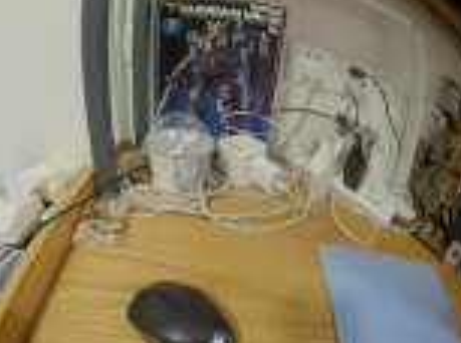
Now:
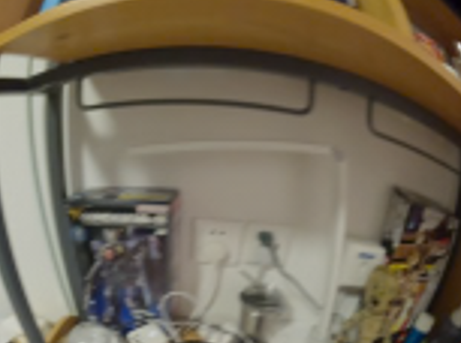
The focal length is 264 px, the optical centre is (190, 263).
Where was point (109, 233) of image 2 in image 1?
[213, 25]
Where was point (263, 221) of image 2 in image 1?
[354, 59]
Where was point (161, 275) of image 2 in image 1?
[265, 76]
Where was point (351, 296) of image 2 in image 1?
[417, 158]
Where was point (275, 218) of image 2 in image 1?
[363, 60]
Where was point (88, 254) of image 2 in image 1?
[179, 46]
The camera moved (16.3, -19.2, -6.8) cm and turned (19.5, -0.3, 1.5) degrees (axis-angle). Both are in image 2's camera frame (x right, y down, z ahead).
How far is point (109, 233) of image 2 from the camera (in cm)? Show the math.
In image 1: (213, 25)
Lens distortion: too large to triangulate
Depth by eye ≈ 42.7 cm
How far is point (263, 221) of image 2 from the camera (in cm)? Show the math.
In image 1: (354, 59)
Lens distortion: too large to triangulate
Depth by eye ≈ 46.7 cm
